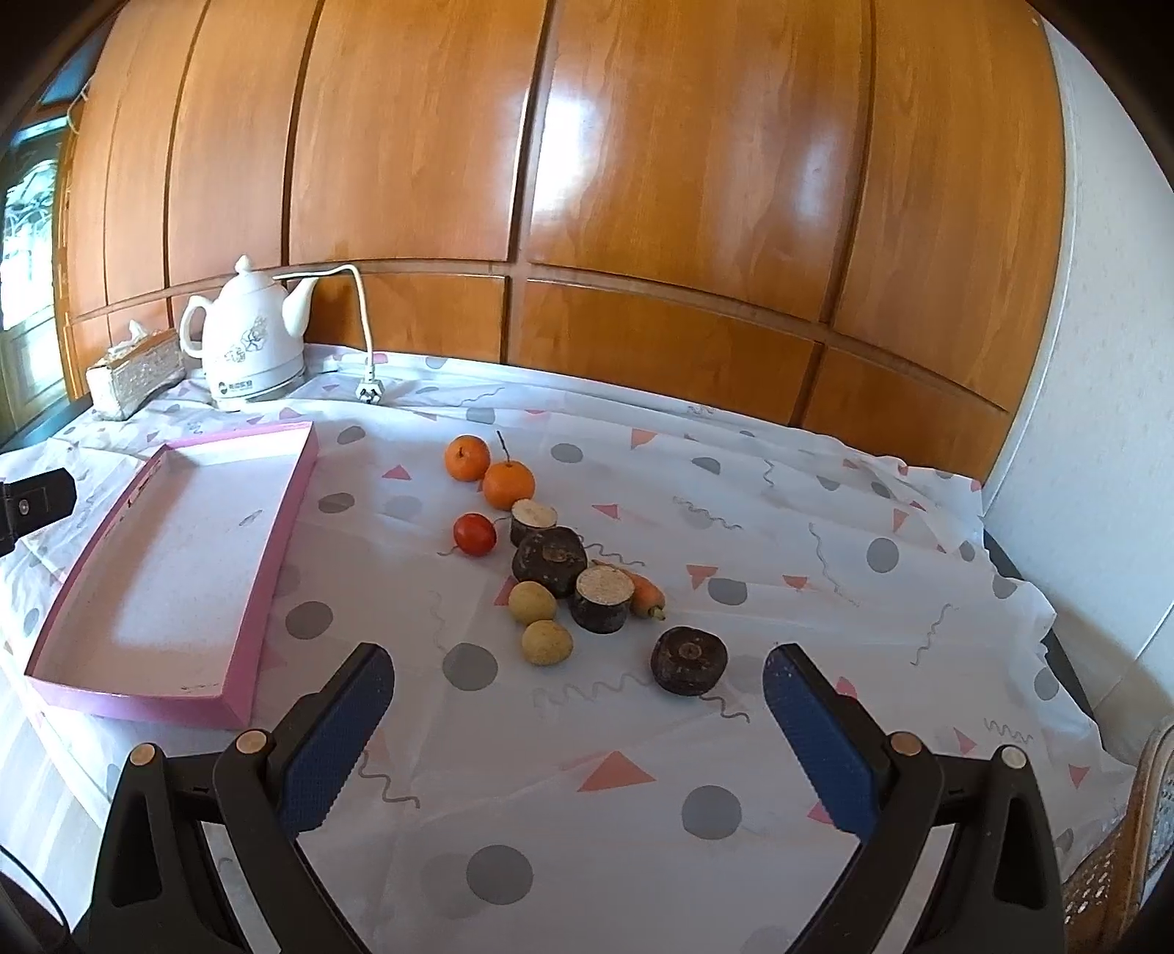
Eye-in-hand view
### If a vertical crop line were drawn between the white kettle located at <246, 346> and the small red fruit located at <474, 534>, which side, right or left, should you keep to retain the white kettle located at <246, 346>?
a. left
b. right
a

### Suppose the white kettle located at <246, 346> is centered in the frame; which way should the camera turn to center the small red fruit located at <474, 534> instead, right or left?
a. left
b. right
b

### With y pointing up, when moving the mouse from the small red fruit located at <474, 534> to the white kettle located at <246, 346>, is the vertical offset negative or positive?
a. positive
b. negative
a

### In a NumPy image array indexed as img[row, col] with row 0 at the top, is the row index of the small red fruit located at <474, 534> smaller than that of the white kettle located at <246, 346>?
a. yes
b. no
b

